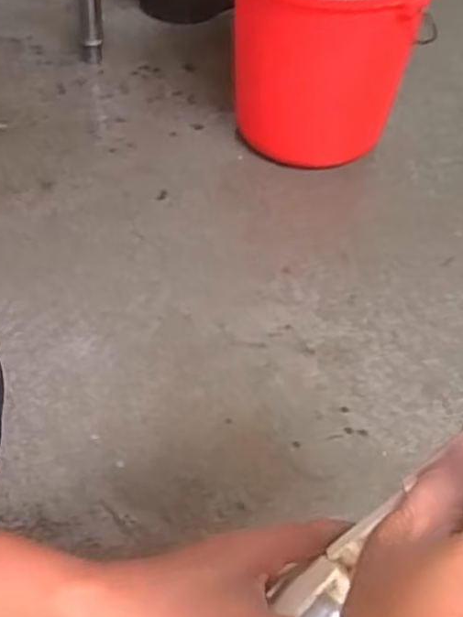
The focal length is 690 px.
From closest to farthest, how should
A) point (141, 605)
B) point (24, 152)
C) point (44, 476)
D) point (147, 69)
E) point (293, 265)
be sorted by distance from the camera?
point (141, 605) < point (44, 476) < point (293, 265) < point (24, 152) < point (147, 69)

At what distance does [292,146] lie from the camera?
1.106 meters

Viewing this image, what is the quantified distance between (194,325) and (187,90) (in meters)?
0.586

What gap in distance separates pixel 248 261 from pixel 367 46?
33.8cm

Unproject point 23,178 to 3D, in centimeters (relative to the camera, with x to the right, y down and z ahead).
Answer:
(-33.5, -21.1, 108.1)

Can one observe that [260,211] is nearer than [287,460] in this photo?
No

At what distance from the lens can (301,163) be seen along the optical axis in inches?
44.52

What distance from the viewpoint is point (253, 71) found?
1017 mm

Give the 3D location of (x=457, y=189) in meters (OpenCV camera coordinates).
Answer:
(0.356, -0.191, 1.141)

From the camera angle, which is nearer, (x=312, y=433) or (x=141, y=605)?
(x=141, y=605)

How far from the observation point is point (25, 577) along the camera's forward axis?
0.347 meters

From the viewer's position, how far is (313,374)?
0.869m

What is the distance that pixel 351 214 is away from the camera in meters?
1.065

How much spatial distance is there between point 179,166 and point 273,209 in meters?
0.174

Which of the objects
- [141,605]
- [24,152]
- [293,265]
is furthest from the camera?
[24,152]

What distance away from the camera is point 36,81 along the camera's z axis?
4.184 feet

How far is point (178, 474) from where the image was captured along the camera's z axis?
0.762 m

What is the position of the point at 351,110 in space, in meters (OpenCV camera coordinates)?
(0.179, -0.299, 1.056)

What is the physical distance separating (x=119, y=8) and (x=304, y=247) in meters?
0.897

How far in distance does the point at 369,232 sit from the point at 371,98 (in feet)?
0.661

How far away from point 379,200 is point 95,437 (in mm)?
581

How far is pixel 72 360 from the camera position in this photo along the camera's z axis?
0.856 metres

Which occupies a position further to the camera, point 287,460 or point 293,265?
point 293,265
